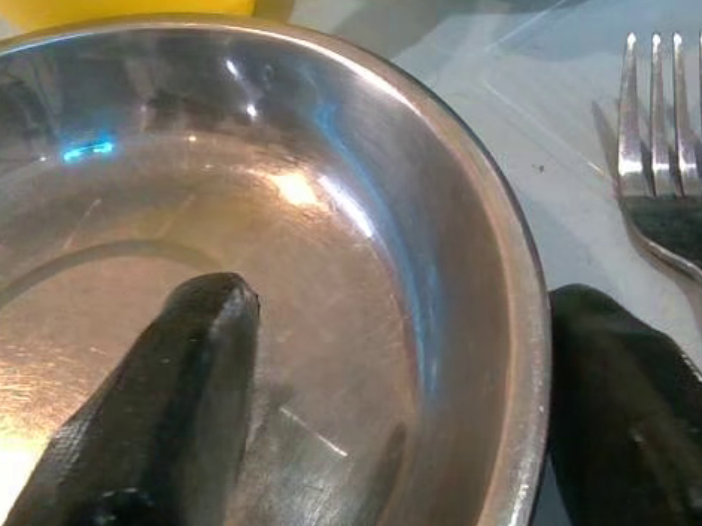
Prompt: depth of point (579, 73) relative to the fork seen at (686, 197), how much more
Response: 0.032m

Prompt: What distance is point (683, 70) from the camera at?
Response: 0.147m

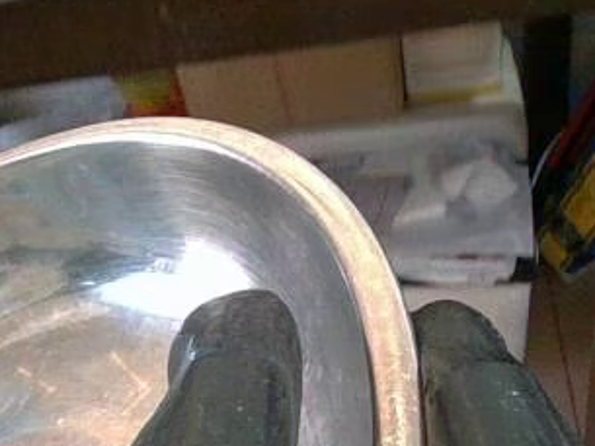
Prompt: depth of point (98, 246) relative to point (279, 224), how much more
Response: 0.039m

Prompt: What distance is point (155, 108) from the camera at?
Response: 1.180m

